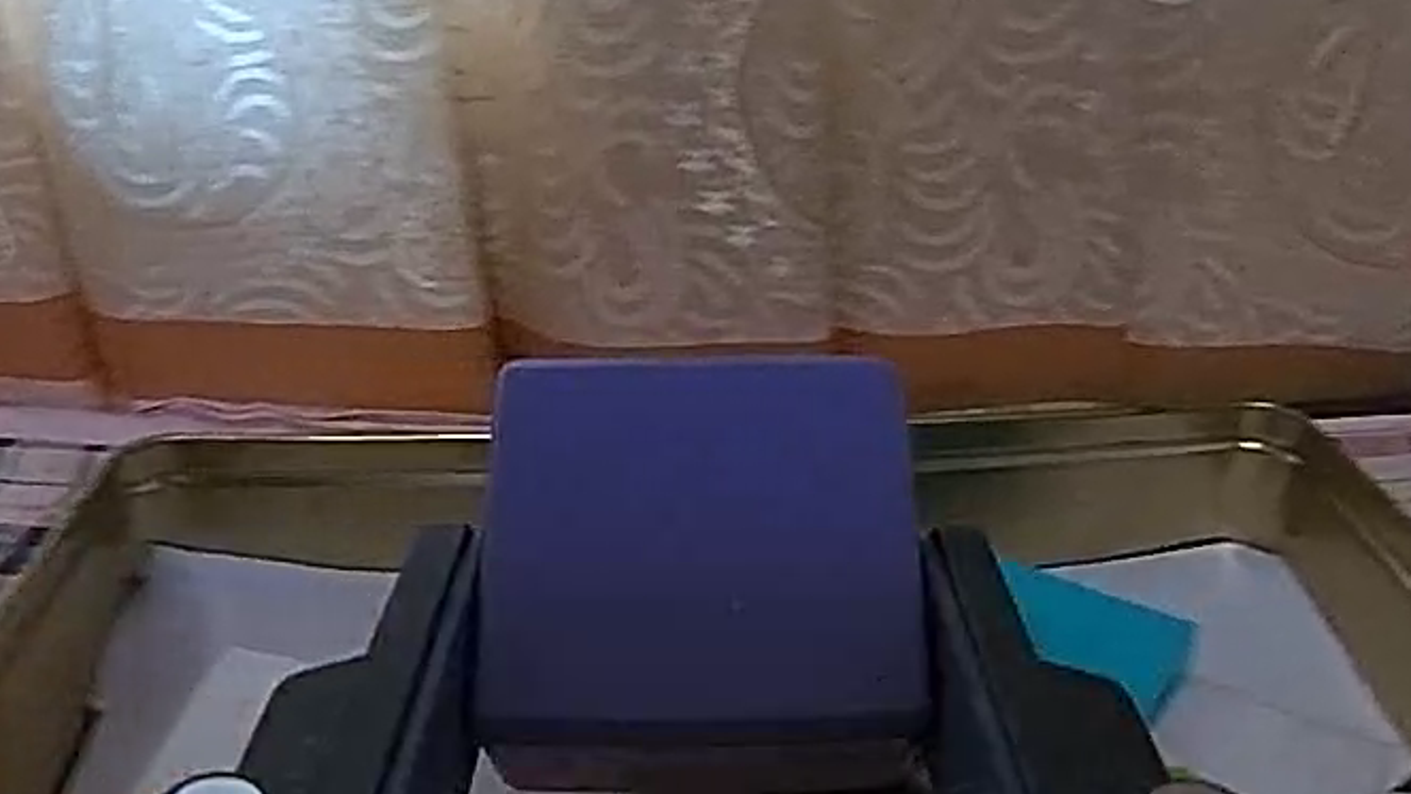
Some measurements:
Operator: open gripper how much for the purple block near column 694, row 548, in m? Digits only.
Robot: 0.038
